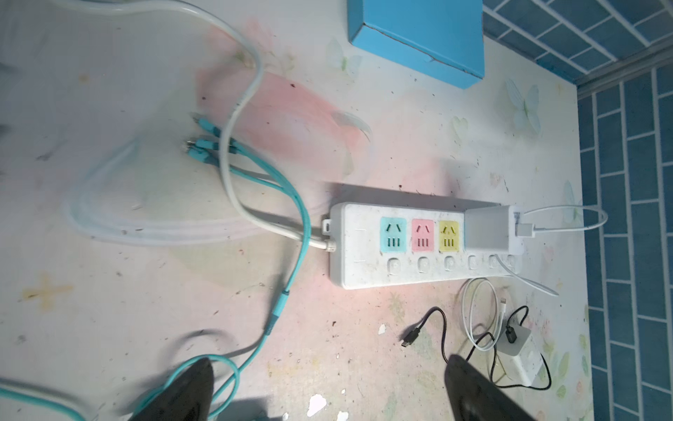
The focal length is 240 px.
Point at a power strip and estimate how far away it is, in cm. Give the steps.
Pixel: (398, 246)
Opposite edges: (411, 208), (417, 282)
Apparent size = sqrt((417 - 411)^2 + (282 - 208)^2) = 74 px
Real size: about 7.5 cm
Depth = focal length * real size / apparent size = 240 * 7.5 / 74 = 24.3 cm
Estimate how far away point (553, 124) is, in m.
0.46
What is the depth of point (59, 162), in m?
0.16
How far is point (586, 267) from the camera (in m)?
0.54
